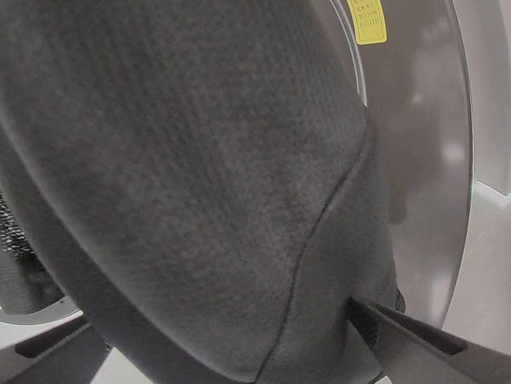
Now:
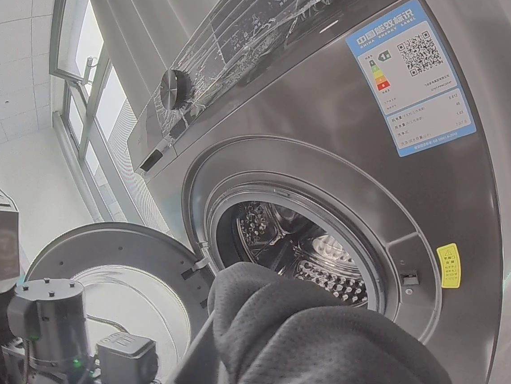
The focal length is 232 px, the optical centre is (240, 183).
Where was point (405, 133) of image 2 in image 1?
out of view
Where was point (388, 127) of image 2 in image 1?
out of view
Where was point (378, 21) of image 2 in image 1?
out of view
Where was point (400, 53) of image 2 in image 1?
out of view
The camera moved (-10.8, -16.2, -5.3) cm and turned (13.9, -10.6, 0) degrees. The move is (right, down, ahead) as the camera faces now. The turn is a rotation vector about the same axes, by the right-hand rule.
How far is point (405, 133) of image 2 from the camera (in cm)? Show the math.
Same point in image 1: out of view, so can't triangulate
Depth ~ 16.2 cm
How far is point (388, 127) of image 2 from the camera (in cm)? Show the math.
Same point in image 1: out of view, so can't triangulate
Depth ~ 16.9 cm
